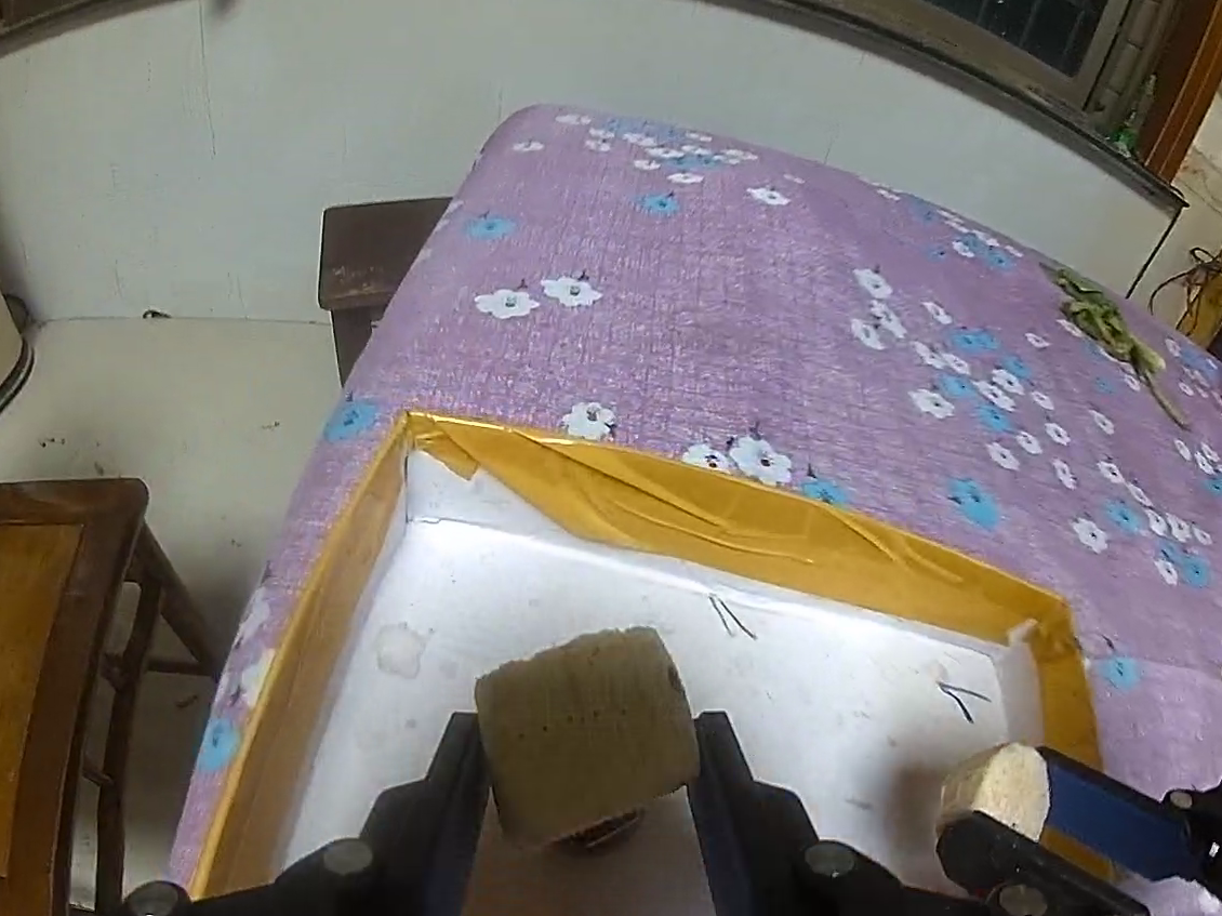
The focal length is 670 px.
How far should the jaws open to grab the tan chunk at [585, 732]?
Somewhere near 3.2 cm.
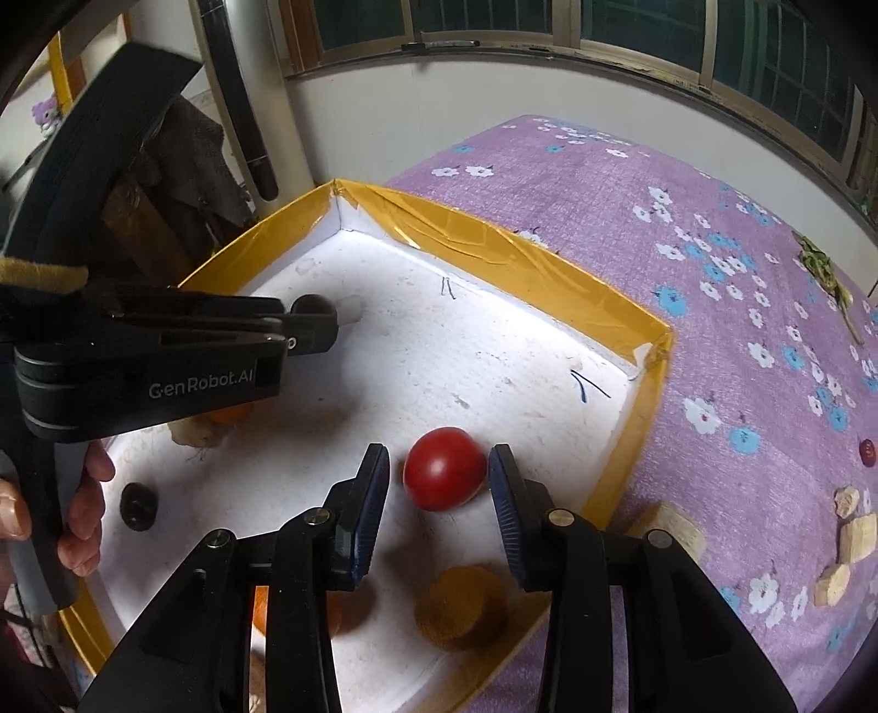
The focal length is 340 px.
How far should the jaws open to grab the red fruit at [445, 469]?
Somewhere near 2.9 cm.
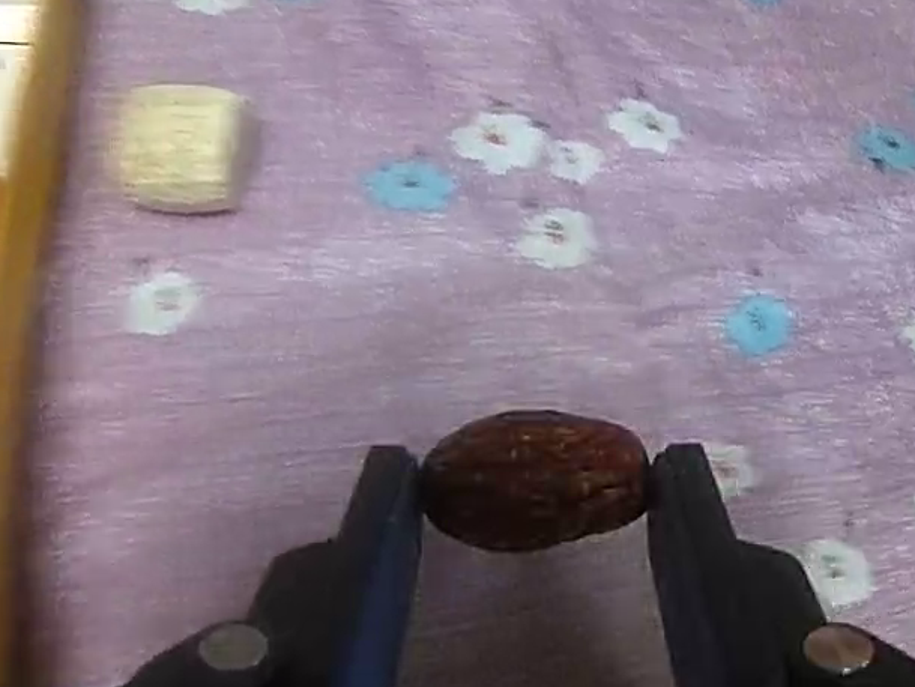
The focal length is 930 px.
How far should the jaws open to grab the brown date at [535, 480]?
Somewhere near 1.9 cm.
